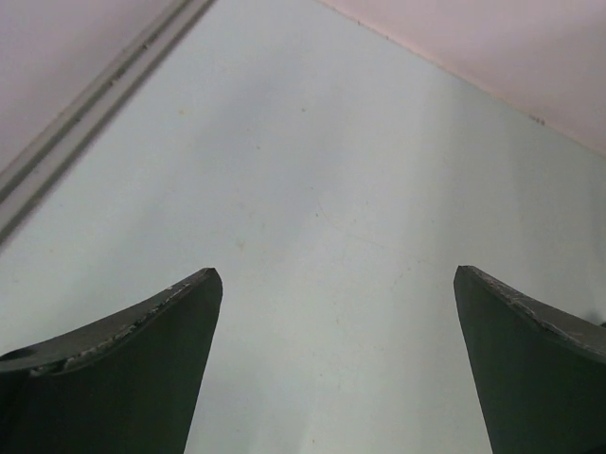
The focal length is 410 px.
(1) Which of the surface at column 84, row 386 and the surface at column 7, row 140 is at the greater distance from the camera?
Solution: the surface at column 7, row 140
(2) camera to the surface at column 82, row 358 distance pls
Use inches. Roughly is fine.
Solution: roughly 3 in
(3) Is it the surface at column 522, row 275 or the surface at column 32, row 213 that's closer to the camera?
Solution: the surface at column 32, row 213
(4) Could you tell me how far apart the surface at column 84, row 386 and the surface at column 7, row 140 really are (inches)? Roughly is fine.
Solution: roughly 16 in
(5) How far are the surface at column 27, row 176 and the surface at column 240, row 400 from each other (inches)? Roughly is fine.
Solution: roughly 11 in
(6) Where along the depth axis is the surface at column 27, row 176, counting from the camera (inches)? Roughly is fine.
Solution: roughly 16 in
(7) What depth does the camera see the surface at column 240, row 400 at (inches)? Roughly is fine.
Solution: roughly 14 in
